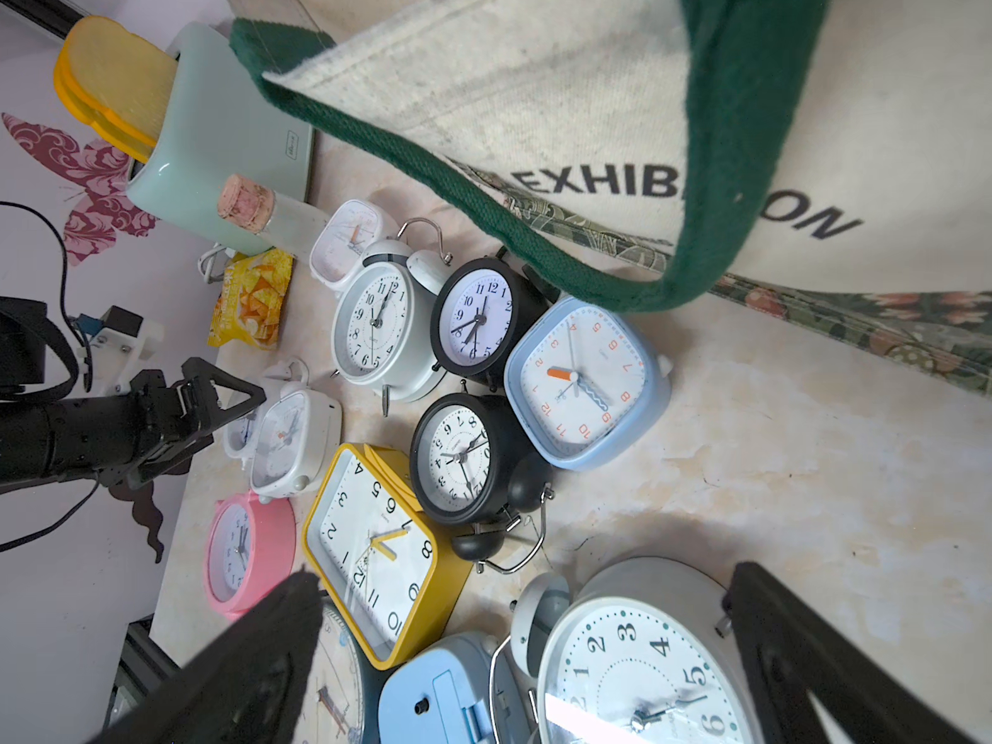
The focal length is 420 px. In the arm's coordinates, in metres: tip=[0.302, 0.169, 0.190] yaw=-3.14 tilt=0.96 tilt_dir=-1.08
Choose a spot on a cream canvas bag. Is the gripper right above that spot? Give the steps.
Cream canvas bag: pixel (917, 118)
Spot straight below the gripper: (706, 549)
Error right in the picture ≈ 0.087 m
Error up in the picture ≈ 0.085 m
Picture right, in the arm's axes = (cos(yaw), sin(yaw)) = (cos(-3.14), sin(-3.14)) = (-1.000, -0.002)
Picture up, in the arm's axes = (-sin(yaw), cos(yaw)) = (0.002, -1.000)
Move = error right × picture right + error up × picture up = 0.087 × (-1.000, -0.002) + 0.085 × (0.002, -1.000) = (-0.087, -0.085) m
Goal = tip + move = (0.302, 0.169) + (-0.087, -0.085) = (0.215, 0.084) m
Distance to move = √((-0.087)² + (-0.085)²) = 0.122 m
Lined up (within 0.02 m)? 0.122 ≥ 0.02, so no
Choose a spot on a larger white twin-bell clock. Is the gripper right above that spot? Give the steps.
Larger white twin-bell clock: pixel (642, 662)
Spot straight below the gripper: (706, 549)
Error right in the picture ≈ -0.025 m
Error up in the picture ≈ -0.045 m
Picture right, in the arm's axes = (cos(yaw), sin(yaw)) = (cos(-3.14), sin(-3.14)) = (-1.000, -0.002)
Picture up, in the arm's axes = (-sin(yaw), cos(yaw)) = (0.002, -1.000)
Move = error right × picture right + error up × picture up = -0.025 × (-1.000, -0.002) + (-0.045) × (0.002, -1.000) = (0.025, 0.045) m
Goal = tip + move = (0.302, 0.169) + (0.025, 0.045) = (0.327, 0.214) m
Distance to move = √(0.025² + 0.045²) = 0.051 m
Lined up (within 0.02 m)? 0.051 ≥ 0.02, so no
